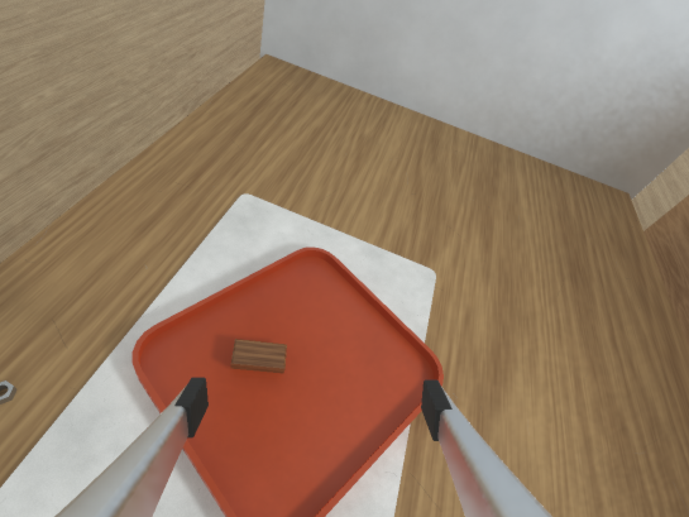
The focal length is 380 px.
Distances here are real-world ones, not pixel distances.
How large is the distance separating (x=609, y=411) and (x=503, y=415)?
0.393 feet

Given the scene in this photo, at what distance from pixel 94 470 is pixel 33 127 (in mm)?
1780

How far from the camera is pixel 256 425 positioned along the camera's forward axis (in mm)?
279

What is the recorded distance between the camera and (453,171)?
597 mm

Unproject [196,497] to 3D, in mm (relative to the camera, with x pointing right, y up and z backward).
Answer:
(-98, -158, -243)

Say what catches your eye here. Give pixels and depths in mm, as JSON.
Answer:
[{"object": "nut", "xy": [5, 396], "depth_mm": 245}, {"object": "block", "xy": [258, 355], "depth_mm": 301}, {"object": "tray", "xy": [298, 413], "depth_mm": 293}]

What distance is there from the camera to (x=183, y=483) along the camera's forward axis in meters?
0.246

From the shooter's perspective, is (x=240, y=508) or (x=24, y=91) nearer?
(x=240, y=508)

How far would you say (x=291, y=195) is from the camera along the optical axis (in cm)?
46.4

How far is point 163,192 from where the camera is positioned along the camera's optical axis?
1.349 ft

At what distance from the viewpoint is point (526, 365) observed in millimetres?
392

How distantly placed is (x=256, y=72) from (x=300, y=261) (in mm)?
414

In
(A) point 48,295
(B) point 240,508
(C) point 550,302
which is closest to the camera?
(B) point 240,508

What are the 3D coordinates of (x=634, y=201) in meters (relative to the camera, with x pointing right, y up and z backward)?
(1.711, 0.337, -2.380)

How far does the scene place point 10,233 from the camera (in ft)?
3.770

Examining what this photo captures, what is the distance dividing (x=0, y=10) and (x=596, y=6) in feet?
9.122

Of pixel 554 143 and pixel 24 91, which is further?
pixel 24 91

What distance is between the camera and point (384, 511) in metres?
0.270
